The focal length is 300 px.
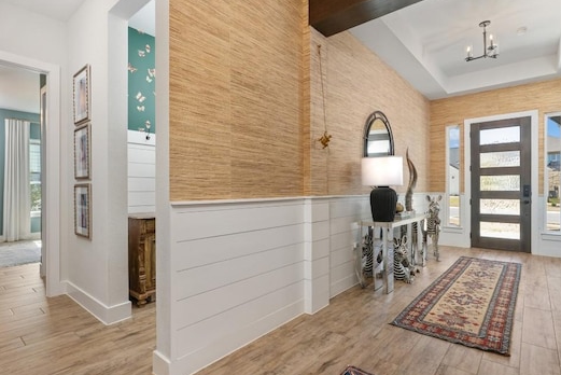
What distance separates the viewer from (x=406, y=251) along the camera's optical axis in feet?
11.7

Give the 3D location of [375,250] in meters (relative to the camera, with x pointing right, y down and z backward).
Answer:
(1.09, 0.73, -3.44)

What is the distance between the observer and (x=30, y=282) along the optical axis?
355cm

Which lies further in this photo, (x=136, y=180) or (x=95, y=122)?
(x=136, y=180)

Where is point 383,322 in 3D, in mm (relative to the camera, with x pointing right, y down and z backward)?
(838, 1099, -2429)

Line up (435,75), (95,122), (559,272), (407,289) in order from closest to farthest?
(95,122) → (407,289) → (559,272) → (435,75)

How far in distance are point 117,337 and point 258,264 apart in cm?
119

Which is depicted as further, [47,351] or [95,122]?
[95,122]

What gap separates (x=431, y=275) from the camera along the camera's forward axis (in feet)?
12.3

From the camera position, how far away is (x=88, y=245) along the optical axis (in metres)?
2.76

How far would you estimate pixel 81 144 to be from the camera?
2881mm

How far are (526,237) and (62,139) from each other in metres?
6.91

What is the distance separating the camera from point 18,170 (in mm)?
6658

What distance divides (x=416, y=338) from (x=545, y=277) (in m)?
2.74

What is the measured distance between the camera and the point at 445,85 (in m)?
5.50

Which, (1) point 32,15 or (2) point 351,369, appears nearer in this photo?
(2) point 351,369

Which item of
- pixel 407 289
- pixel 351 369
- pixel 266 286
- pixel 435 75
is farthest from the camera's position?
pixel 435 75

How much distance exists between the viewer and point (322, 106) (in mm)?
2844

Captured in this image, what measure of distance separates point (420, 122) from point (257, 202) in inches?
182

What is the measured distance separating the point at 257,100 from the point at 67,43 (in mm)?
2516

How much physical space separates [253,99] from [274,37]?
0.61m

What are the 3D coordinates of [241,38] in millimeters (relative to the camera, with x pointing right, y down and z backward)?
(-279, -1064, -2124)

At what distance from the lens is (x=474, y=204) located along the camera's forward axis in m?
5.62
